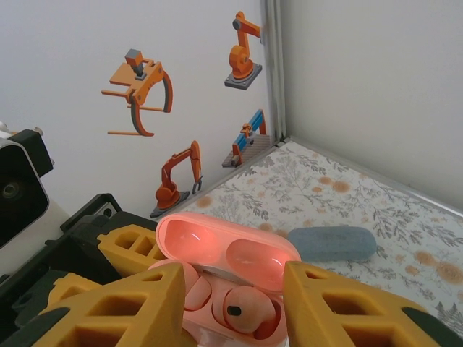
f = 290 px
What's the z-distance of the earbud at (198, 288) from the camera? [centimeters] 10.8 cm
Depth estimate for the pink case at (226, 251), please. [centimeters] 10.8 cm
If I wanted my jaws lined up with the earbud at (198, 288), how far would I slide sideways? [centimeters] left 1.3 cm
